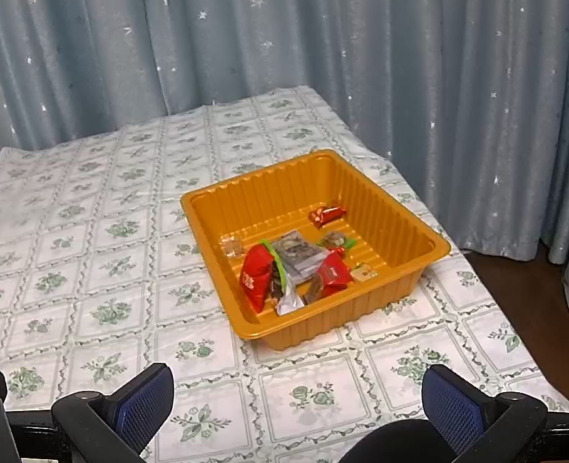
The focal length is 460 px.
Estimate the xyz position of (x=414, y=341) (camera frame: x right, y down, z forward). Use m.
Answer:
(0.123, 0.104, 0.425)

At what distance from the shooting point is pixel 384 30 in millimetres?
1100

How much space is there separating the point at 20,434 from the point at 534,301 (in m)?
1.632

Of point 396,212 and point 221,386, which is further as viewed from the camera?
point 396,212

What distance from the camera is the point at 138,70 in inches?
38.67

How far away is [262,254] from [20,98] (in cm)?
87.4

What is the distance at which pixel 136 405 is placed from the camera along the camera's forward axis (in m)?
0.100

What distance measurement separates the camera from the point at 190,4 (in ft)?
3.214

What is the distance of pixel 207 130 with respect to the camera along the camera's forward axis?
91.5 cm

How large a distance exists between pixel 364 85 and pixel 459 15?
0.326 m

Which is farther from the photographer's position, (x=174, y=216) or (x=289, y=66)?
(x=289, y=66)

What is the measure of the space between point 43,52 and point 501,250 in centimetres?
157.1

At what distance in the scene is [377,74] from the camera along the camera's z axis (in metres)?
1.167

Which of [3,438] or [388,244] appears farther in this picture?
[388,244]

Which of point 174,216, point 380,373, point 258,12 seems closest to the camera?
point 380,373

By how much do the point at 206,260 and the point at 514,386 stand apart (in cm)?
31.9

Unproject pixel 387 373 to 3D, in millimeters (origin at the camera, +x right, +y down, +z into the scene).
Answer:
(92, 127, 401)

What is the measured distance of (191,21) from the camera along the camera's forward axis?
100.4 cm

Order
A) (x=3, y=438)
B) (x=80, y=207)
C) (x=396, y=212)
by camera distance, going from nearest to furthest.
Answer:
(x=3, y=438) < (x=396, y=212) < (x=80, y=207)

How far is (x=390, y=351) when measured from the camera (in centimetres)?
42.0

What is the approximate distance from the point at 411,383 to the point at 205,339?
21.2 centimetres

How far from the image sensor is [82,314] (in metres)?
0.525

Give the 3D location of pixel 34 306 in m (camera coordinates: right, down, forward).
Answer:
(-0.331, 0.094, 0.551)
